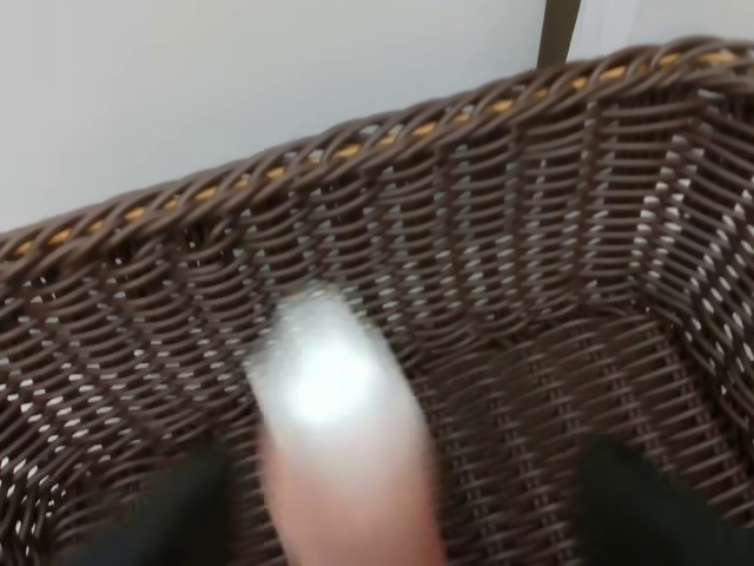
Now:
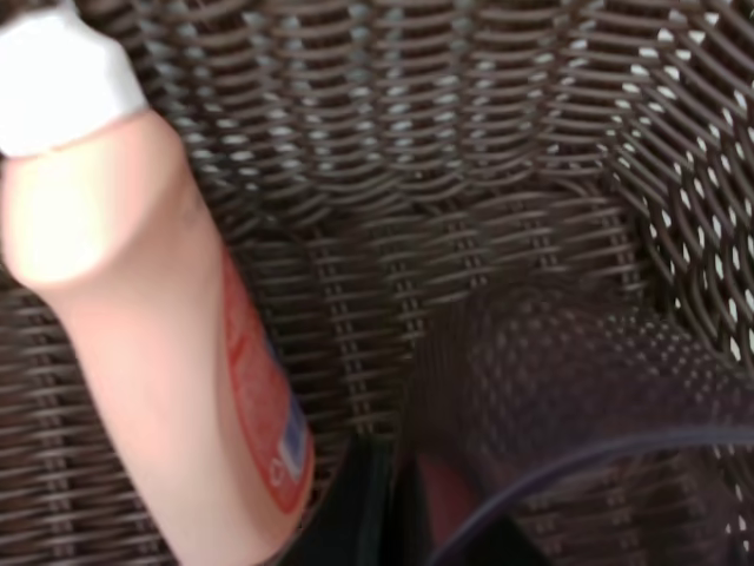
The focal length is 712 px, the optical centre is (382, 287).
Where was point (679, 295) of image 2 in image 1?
[723, 382]
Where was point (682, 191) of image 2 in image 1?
[704, 299]
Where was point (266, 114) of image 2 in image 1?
[375, 280]
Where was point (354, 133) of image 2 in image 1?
[440, 287]
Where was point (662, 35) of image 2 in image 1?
[659, 186]
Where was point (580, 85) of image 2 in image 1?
[605, 230]
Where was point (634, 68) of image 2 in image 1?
[643, 213]
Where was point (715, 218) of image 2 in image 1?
[735, 314]
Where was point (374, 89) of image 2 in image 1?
[453, 250]
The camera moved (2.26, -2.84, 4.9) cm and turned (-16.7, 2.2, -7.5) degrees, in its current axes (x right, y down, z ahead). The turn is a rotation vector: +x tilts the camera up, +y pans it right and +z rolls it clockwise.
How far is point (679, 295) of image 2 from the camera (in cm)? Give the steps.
Match in image 1: (723, 382)
Lens distortion: small
Corrected for the turn = (723, 382) rotated by (16.7, -2.2, 7.5) degrees = (687, 215)
Shift in y = 215 - 295 = -80 px
Pixels from centre = 215 - 287 = -72 px
Depth = (focal length * move down - pixels from centre * move ahead) / shift = (712 * (-2.84) - (-72) * 4.9) / (-80) = (-2022.08 - (-352.8)) / (-80) = -1669.28 / (-80) = 20.9 cm
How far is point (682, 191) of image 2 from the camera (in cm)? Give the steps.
Match in image 1: (704, 299)
Lens distortion: small
Corrected for the turn = (704, 299) rotated by (16.7, -2.2, 7.5) degrees = (690, 130)
Shift in y = 130 - 191 = -61 px
Pixels from centre = 130 - 287 = -157 px
Depth = (focal length * move down - pixels from centre * move ahead) / shift = (712 * (-2.84) - (-157) * 4.9) / (-61) = (-2022.08 - (-769.3)) / (-61) = -1252.78 / (-61) = 20.5 cm
